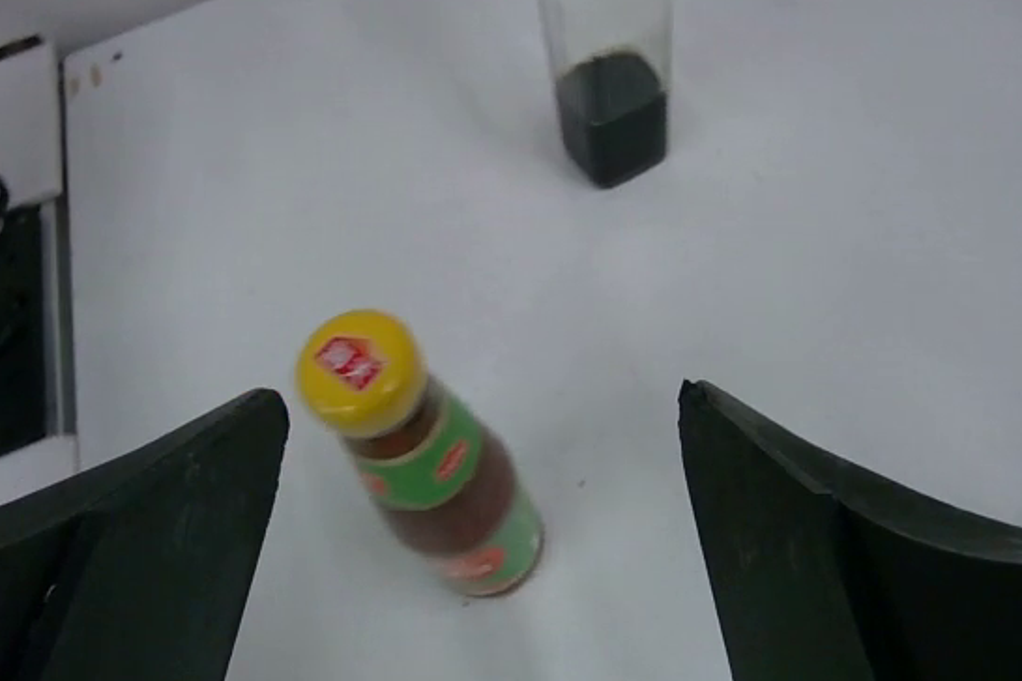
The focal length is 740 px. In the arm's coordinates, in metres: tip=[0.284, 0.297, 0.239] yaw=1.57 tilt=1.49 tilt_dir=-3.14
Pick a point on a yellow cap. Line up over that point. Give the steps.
Yellow cap: pixel (360, 367)
Where the gripper would land: (570, 633)
Error right in the image: about -0.038 m
Error up in the image: about 0.030 m
Image right, in the arm's axes = (cos(yaw), sin(yaw)) = (cos(1.57), sin(1.57)) = (0.001, 1.000)
Image up, in the arm's axes = (-sin(yaw), cos(yaw)) = (-1.000, 0.001)
Move = error right * image right + error up * image up = -0.038 * (0.001, 1.000) + 0.030 * (-1.000, 0.001) = (-0.030, -0.038) m
Goal = tip + move = (0.284, 0.297) + (-0.030, -0.038) = (0.254, 0.259) m
Length of the move = sqrt((-0.030)^2 + (-0.038)^2) = 0.048 m
Lined up to begin with (within 0.02 m)? 0.048 >= 0.02, so no
